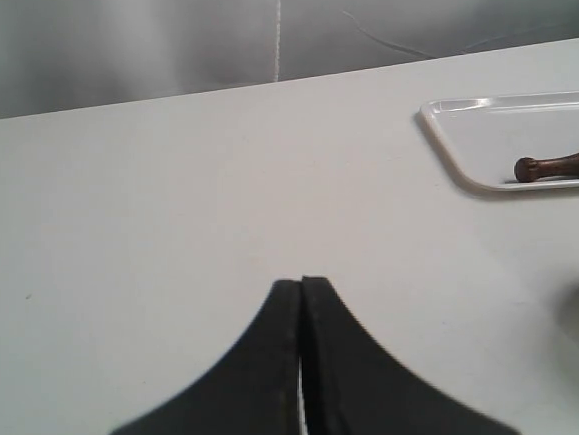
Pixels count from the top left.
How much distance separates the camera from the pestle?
0.408m, roughly.
